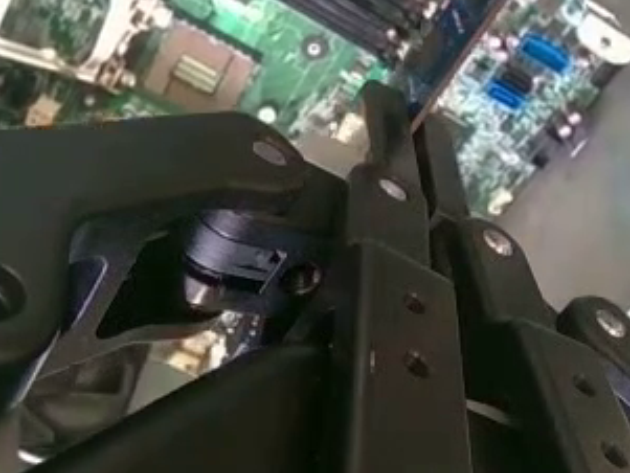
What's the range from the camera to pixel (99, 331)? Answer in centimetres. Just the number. 9.9
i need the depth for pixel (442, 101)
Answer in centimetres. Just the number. 36.9
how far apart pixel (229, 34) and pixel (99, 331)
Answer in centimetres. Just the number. 27.9
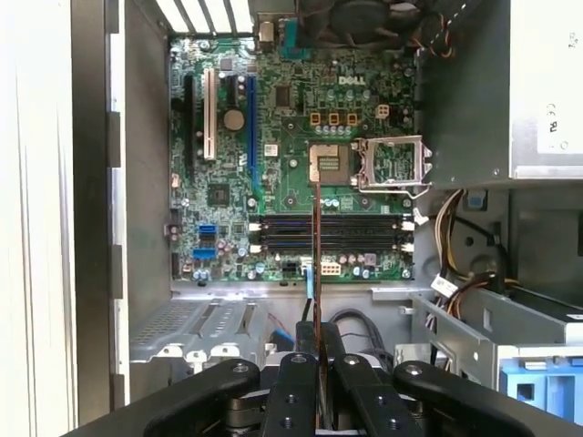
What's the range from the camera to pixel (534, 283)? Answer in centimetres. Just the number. 33.5
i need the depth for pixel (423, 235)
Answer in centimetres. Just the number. 37.9
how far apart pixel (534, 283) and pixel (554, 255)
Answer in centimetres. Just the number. 3.9
